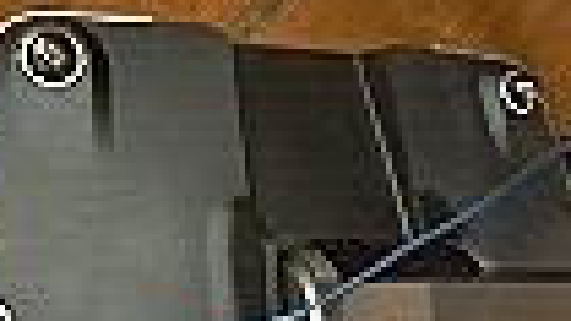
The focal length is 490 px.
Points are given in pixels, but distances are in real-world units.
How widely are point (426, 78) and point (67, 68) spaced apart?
1.290 ft

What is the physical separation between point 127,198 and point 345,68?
30.9 centimetres

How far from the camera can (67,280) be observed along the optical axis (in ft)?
1.20

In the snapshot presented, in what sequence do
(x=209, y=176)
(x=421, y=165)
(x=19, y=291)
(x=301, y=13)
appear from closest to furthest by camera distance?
(x=19, y=291) → (x=209, y=176) → (x=421, y=165) → (x=301, y=13)

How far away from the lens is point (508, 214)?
22.72 inches

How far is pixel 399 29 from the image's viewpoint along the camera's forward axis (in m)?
0.97

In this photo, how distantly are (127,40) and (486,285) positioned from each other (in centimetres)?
35.7

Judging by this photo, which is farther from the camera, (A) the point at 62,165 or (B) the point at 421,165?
(B) the point at 421,165

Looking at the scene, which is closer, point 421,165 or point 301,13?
point 421,165

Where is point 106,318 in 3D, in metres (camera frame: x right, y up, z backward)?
(-0.139, -0.122, -0.366)

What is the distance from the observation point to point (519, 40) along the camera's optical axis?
1092mm

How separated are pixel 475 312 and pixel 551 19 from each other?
1.05 m

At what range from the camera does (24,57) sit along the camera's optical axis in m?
0.40

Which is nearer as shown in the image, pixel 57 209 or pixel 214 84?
pixel 57 209

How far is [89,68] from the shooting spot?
42.5 centimetres

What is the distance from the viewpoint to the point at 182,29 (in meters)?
0.47

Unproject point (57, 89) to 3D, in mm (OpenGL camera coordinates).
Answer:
(-194, 60, -409)

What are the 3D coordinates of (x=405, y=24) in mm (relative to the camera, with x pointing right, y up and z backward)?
(224, 257, -980)

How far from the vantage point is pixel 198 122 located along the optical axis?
447 mm

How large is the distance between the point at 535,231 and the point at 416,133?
0.603 ft

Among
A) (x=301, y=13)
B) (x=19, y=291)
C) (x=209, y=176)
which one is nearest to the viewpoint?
(x=19, y=291)

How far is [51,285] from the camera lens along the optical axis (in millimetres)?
361

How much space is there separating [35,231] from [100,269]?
59mm
